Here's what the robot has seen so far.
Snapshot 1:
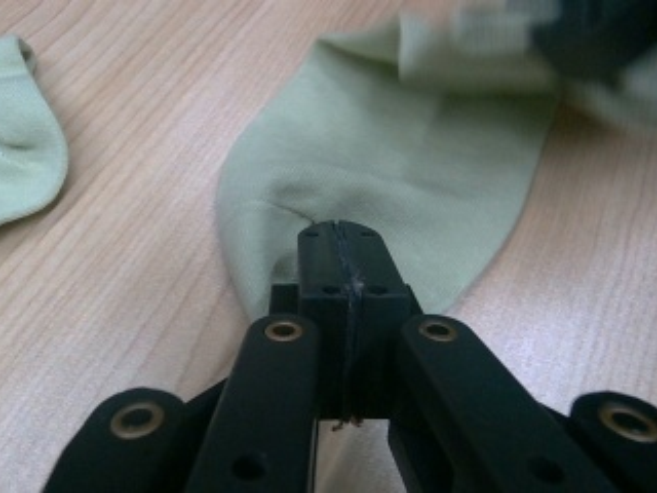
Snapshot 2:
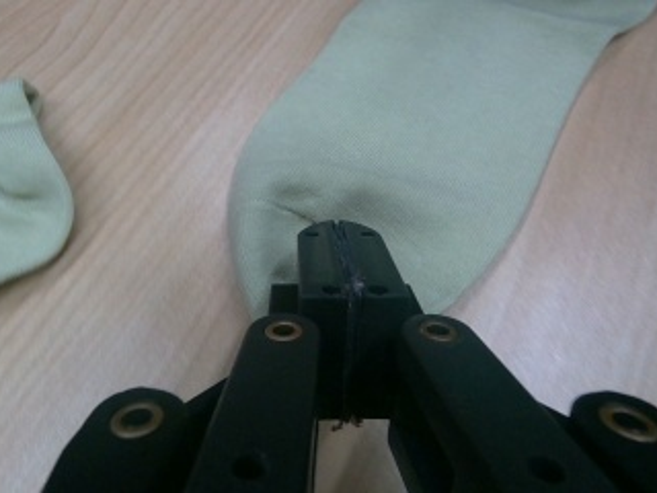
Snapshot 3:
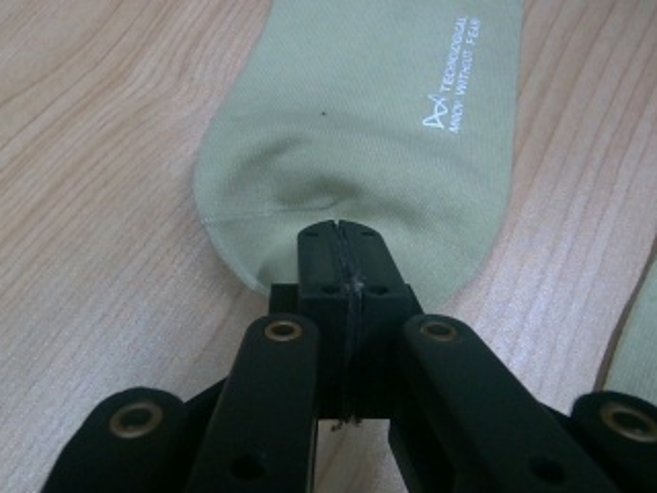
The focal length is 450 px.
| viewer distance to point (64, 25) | 0.135 meters |
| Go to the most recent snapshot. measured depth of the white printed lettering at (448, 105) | 0.116 meters |
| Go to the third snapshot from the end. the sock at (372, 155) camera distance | 0.121 meters |
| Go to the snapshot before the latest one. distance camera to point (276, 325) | 0.072 meters |
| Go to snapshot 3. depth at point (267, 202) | 0.101 meters |
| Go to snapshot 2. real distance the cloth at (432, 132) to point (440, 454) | 0.087 meters |
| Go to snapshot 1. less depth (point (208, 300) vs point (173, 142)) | point (208, 300) |
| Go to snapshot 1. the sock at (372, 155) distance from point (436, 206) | 0.023 meters |
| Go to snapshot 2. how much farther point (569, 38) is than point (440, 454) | 0.092 meters |
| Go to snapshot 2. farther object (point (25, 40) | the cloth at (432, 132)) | point (25, 40) |
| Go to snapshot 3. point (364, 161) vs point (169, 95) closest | point (364, 161) |
